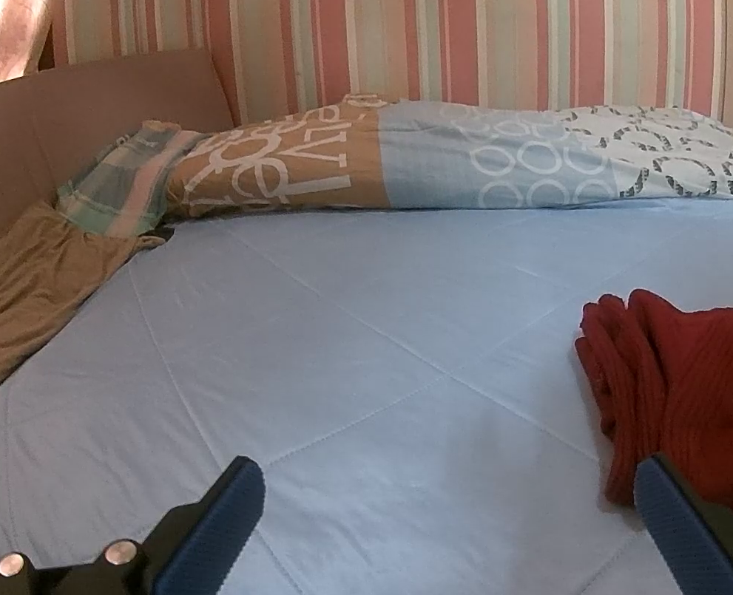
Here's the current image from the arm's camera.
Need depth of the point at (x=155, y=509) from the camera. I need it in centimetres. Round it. 34 centimetres
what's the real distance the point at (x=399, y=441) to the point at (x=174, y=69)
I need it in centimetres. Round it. 178 centimetres
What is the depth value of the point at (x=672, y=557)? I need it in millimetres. 69 millimetres
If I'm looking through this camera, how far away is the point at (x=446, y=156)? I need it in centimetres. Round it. 92 centimetres
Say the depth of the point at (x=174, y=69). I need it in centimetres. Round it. 157 centimetres
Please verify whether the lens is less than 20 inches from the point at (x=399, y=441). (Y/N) Y
